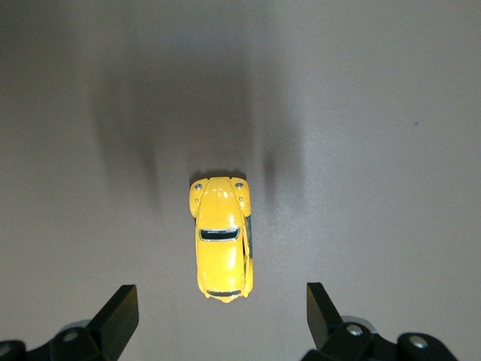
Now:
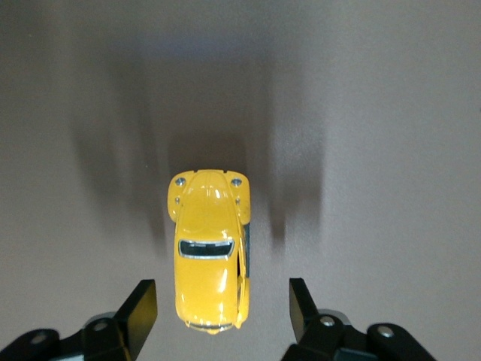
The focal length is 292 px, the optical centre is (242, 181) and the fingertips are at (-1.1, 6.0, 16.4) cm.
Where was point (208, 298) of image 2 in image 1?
[222, 271]
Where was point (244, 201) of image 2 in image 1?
[245, 199]
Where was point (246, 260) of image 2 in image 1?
[250, 243]
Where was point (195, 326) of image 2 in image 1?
[212, 294]
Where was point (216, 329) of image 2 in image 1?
[228, 297]
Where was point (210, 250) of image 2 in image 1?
[222, 235]
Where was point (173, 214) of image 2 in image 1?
[194, 211]
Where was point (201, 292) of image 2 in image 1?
[217, 268]
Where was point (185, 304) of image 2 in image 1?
[205, 278]
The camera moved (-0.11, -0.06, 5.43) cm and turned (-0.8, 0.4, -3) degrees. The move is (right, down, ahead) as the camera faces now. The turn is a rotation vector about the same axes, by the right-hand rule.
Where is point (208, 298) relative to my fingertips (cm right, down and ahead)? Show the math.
Same point in image 1: (222, 271)
Lens distortion: small
Without the rotation = (222, 271) rotated by (0.8, -0.4, 3) degrees = (215, 265)
Shift in y = 265 − 298 = -33 px
Pixels from centre = 265 − 181 = 84 px
Depth = (focal length × move down − pixels from centre × move ahead) ÷ shift = (292 × (-0.06) − 84 × 5.43) ÷ (-33) = (-17.52 − 456.12) ÷ (-33) = -473.64 ÷ (-33) = 14.4 cm
Right of the camera = (x − centre x) × depth ÷ focal length = (208 − 242) × 14.4 ÷ 292 = -1.7 cm
Down from the camera = (y − centre y) × depth ÷ focal length = (298 − 181) × 14.4 ÷ 292 = 5.8 cm
From the fingertips = (right, down, depth) − fingertips = (-1.7, 5.8, 14.4) − (-1.1, 6.0, 16.4) = (-0.6, -0.2, -2.0) cm
Between the fingers? yes
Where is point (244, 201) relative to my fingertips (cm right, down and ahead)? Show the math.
Same point in image 1: (245, 199)
Lens distortion: small
Without the rotation = (245, 199) rotated by (0.8, -0.4, 3) degrees = (242, 195)
Shift in y = 195 − 201 = -6 px, too small to triangulate
Estimated depth ≈ 14.4 cm
Right of the camera = (x − centre x) × depth ÷ focal length = (244 − 242) × 14.4 ÷ 292 = 0.1 cm
Down from the camera = (y − centre y) × depth ÷ focal length = (201 − 181) × 14.4 ÷ 292 = 1.0 cm
From the fingertips = (right, down, depth) − fingertips = (0.1, 1.0, 14.4) − (-1.1, 6.0, 16.4) = (1.2, -5.0, -2.0) cm
Between the fingers? no
